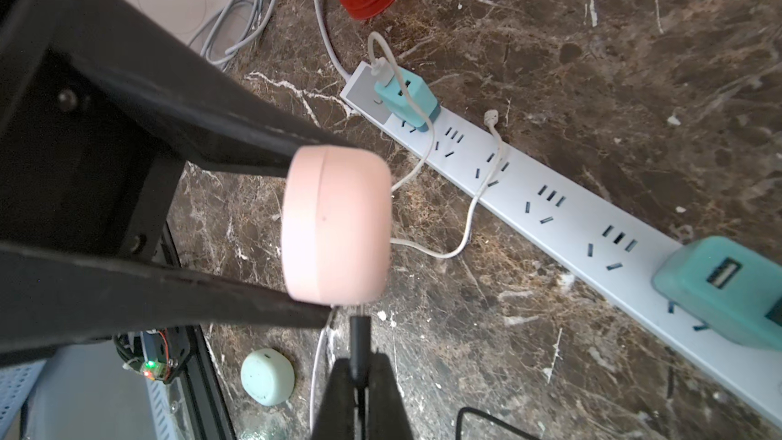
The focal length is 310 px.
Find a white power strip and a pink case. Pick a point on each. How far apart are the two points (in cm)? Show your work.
White power strip: pixel (605, 245), depth ≈ 18.3 cm
Pink case: pixel (336, 199), depth ≈ 7.1 cm
Difference in the image plane ≈ 15.4 cm
Depth difference = 18.3 - 7.1 = 11.2 cm
Distance = √(difference in the image plane² + depth difference²) = √(15.4² + 11.2²) = 19.0 cm
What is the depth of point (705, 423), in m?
0.166
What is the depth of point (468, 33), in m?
0.305
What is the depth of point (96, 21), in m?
0.076
